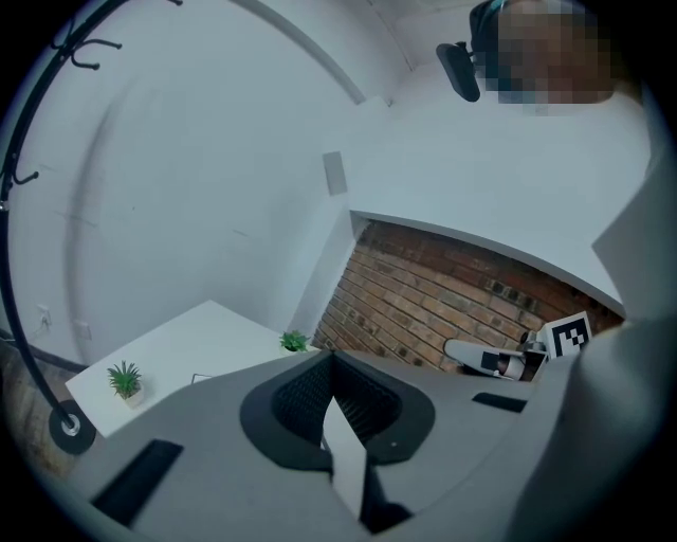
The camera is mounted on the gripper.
Does the camera see the spot at (x=245, y=359) at a greater distance than the spot at (x=363, y=358)?

Yes

Find the depth of the spot at (x=336, y=163). I need it in cm.

73.9

Tell me which of the spot at (x=204, y=199) and the spot at (x=231, y=262) sits nearer to the lens.

spot at (x=204, y=199)

